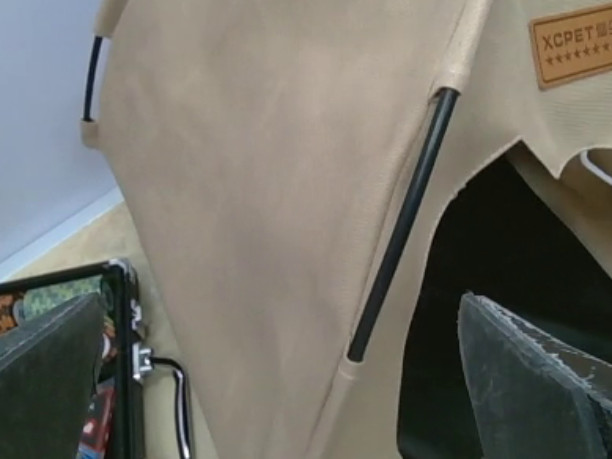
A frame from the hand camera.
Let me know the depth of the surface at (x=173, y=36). 36.8 cm.
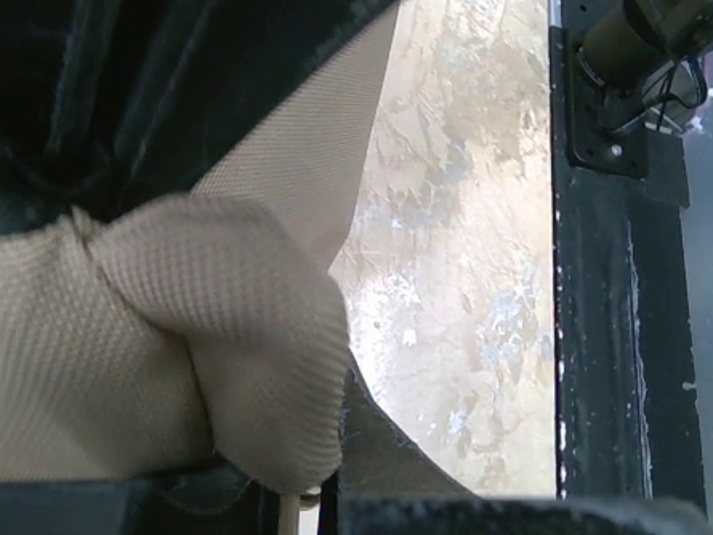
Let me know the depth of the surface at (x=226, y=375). 6.7 cm.
